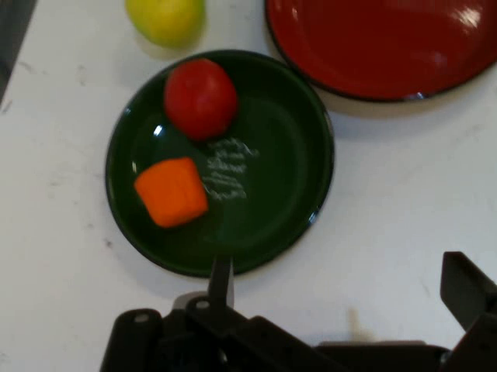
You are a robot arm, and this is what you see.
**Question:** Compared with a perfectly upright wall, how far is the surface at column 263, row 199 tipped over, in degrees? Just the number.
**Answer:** 88

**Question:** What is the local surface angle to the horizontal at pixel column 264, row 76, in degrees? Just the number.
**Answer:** 50

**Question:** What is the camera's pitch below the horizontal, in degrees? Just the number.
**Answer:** 69

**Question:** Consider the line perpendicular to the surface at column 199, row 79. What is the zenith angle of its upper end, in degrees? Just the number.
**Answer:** 15

